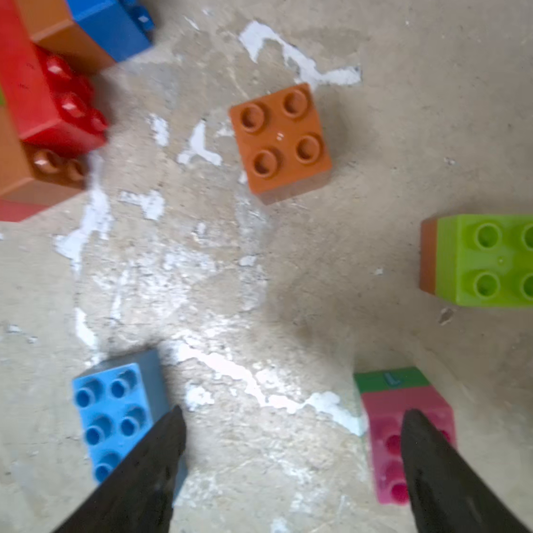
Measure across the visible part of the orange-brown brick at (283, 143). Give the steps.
True size ≈ 3.1 cm
Endpoints: (241, 156), (322, 133)
Size in pixels = sqrt((322 - 241)^2 + (156 - 133)^2) = 84 px
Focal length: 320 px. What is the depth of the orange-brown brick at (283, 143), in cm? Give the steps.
Depth = focal length * true size / size in pixels = 320 * 3.1 / 84 = 11.8 cm
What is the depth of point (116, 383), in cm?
14.4
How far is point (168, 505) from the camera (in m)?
0.084
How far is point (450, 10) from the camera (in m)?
0.153
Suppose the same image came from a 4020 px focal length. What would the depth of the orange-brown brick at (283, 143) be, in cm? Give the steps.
Depth = focal length * true size / size in pixels = 4020 * 3.1 / 84 = 148.4 cm
